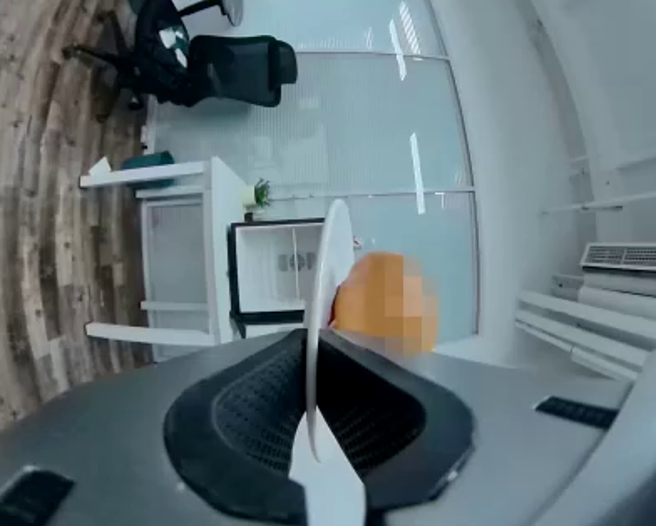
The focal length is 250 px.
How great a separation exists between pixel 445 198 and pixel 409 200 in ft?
0.928

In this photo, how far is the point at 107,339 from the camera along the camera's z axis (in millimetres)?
1108

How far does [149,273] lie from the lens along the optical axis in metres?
1.483

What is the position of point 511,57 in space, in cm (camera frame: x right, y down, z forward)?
(170.9, -171.8, 152.0)

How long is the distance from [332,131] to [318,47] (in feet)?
2.242

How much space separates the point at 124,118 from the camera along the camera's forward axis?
1.097 m

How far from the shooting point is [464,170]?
1630 millimetres

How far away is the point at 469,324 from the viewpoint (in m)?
1.803

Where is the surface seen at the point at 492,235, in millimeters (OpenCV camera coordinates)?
(1220, -161, 1707)

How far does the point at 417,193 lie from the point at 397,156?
28.4 centimetres

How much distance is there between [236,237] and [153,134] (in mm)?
1145

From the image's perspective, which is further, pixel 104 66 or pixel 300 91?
pixel 300 91

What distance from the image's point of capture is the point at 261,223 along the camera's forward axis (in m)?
1.062

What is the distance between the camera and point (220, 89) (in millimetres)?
1060

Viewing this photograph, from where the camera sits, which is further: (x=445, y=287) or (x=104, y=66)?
(x=445, y=287)

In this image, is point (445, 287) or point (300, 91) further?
point (445, 287)

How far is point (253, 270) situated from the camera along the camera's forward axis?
1.257 meters

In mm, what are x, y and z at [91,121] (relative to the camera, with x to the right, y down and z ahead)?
(-1218, -662, 840)

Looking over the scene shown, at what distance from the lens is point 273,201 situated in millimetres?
1530

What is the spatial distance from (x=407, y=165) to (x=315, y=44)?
3.662 ft

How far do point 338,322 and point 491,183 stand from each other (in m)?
2.030
